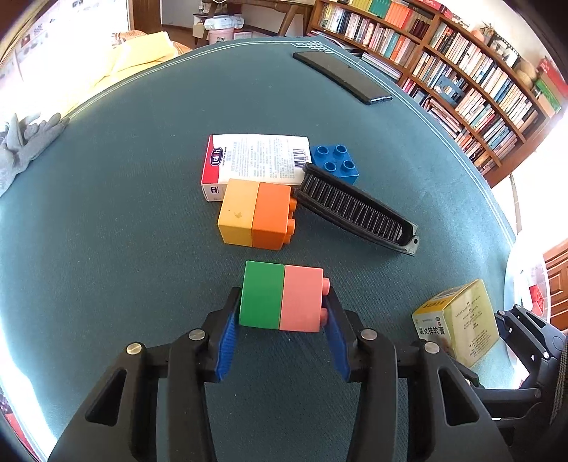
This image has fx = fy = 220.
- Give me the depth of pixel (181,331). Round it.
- Roughly 12 cm.
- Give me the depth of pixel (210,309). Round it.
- Roughly 13 cm.
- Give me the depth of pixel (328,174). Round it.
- Roughly 13 cm.
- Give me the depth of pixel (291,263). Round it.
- Roughly 14 cm.
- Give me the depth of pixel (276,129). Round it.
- Roughly 19 cm.
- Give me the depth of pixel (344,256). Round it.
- Roughly 15 cm.
